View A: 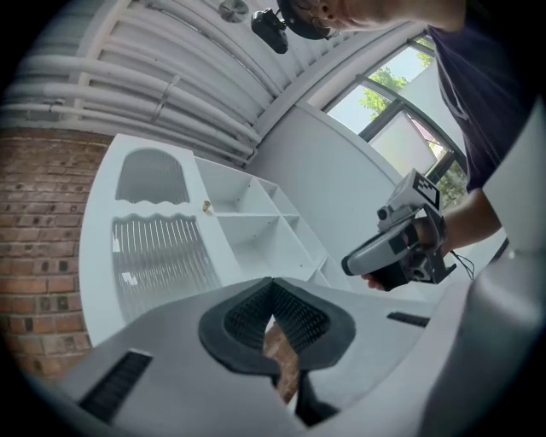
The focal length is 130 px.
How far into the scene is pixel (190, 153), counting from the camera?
0.438 meters from the camera.
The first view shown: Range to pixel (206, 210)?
Approximately 0.327 meters.
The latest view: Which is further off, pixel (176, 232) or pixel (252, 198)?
Pixel (252, 198) is further away.
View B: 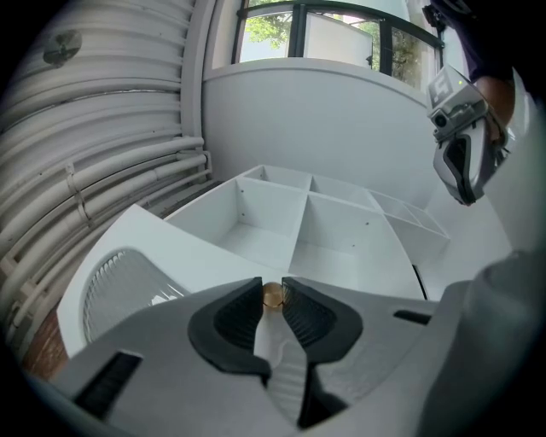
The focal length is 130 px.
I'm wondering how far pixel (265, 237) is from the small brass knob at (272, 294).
Roughly 0.502 meters in a straight line.
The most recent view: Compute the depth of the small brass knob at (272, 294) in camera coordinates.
Depth: 0.104 meters.
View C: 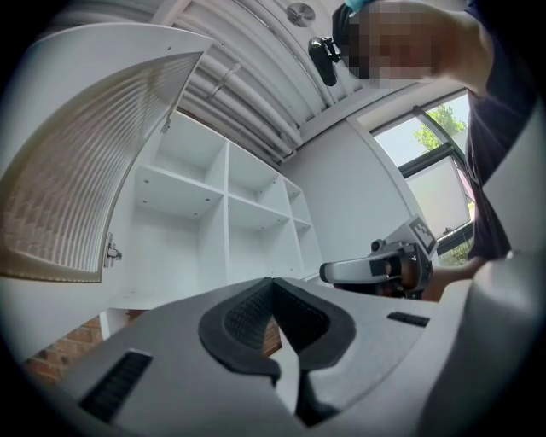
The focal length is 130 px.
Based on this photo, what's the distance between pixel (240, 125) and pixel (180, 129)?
Roughly 0.758 meters in a straight line.
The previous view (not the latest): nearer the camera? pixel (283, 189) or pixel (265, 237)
Pixel (283, 189), I think.
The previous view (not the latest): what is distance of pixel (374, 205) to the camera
About 0.481 meters from the camera.
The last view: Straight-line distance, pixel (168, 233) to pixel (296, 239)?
Estimated: 0.594 meters.
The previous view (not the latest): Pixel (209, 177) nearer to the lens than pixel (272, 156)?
No.
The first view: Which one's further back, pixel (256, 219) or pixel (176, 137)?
Pixel (176, 137), I'd say.
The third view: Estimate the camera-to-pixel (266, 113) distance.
Looks like 0.946 meters.
